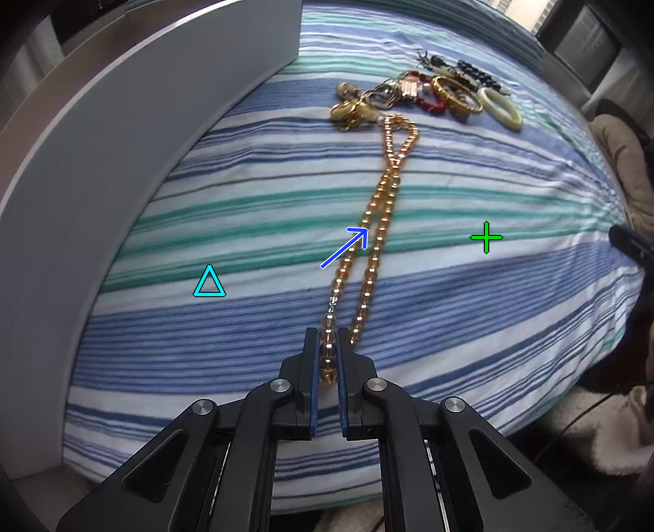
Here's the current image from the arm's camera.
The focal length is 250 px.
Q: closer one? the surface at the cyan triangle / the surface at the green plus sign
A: The surface at the cyan triangle.
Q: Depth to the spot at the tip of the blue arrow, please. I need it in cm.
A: Approximately 15.1 cm.
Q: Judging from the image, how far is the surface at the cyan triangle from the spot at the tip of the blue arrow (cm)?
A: Approximately 9.7 cm.
